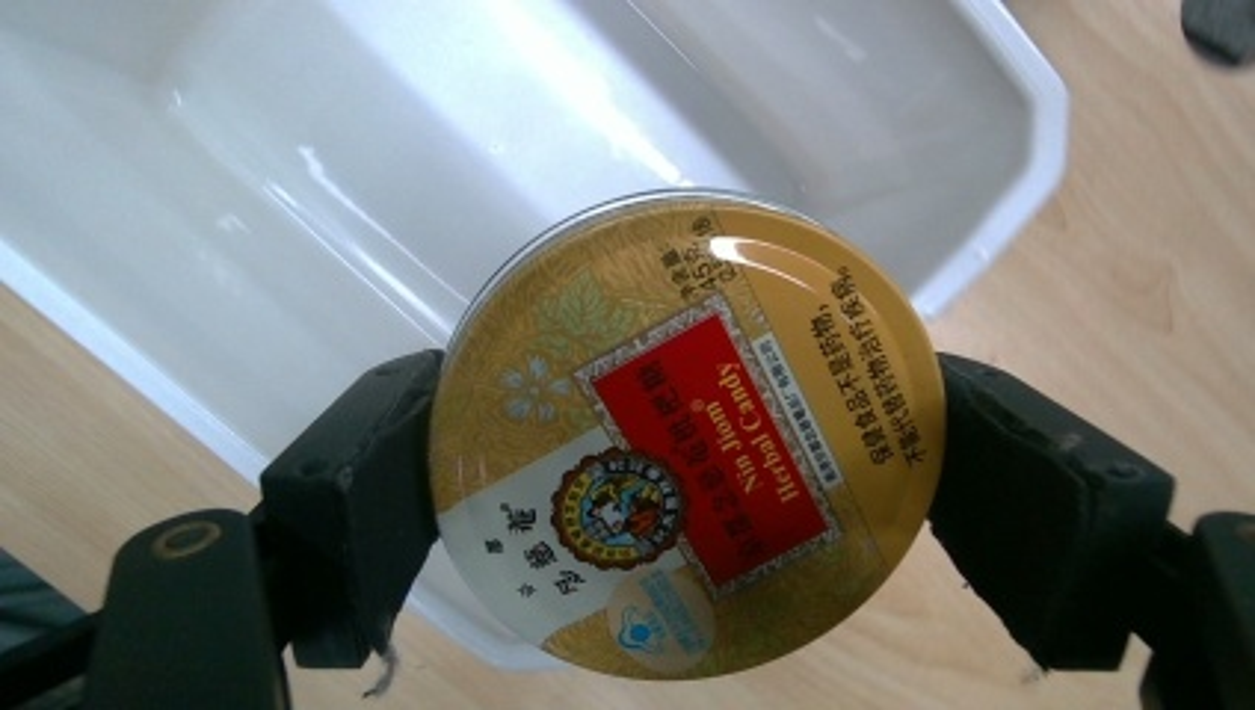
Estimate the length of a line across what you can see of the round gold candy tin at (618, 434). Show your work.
Actual span ≈ 5.9 cm
Edges: (433, 434), (942, 434)
Apparent span = 942 − 433 = 509 px
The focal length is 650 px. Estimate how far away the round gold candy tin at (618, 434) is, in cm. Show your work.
Depth = focal length × actual span / apparent span = 650 × 5.9 / 509 = 7.5 cm
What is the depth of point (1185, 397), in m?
0.275
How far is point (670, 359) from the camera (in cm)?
7.0
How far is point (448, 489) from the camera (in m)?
0.074
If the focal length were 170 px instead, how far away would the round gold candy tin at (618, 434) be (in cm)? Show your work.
Depth = focal length × actual span / apparent span = 170 × 5.9 / 509 = 2.0 cm
